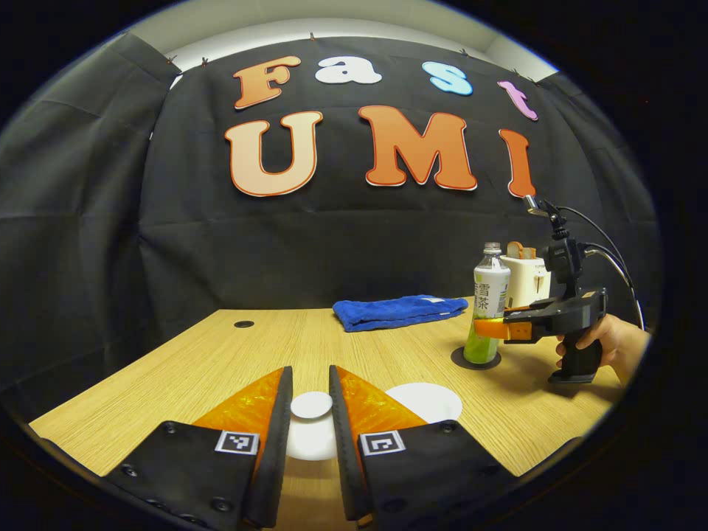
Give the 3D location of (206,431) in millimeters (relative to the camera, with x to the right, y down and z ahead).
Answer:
(-49, 69, 52)

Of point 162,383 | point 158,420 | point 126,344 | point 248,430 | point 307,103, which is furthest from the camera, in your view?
point 307,103

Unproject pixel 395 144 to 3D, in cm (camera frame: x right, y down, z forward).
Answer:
(14.6, -41.8, 63.3)

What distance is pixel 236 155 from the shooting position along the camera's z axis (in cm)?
61.5

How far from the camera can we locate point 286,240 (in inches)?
26.39

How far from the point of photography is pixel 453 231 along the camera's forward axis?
0.695m

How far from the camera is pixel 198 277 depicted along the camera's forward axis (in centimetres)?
65.6

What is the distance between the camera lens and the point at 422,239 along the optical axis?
0.695 metres

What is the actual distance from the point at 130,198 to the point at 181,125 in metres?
0.370

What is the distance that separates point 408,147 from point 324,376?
715 mm

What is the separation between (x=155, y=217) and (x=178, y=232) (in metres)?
0.108

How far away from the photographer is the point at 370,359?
387 millimetres

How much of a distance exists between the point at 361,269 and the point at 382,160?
1.245 ft

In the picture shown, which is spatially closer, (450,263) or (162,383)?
(162,383)

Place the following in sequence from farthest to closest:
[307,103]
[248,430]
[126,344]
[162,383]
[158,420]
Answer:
1. [307,103]
2. [126,344]
3. [162,383]
4. [158,420]
5. [248,430]

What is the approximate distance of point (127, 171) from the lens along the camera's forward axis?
1.356ft

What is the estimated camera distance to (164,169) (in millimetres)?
542

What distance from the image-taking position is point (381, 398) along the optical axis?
102mm

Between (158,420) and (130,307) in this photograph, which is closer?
(158,420)

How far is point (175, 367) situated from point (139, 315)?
1.351ft

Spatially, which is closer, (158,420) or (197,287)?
(158,420)

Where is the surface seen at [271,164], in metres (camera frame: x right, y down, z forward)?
(-0.240, -0.358, 0.630)

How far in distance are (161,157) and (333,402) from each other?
92.1 cm
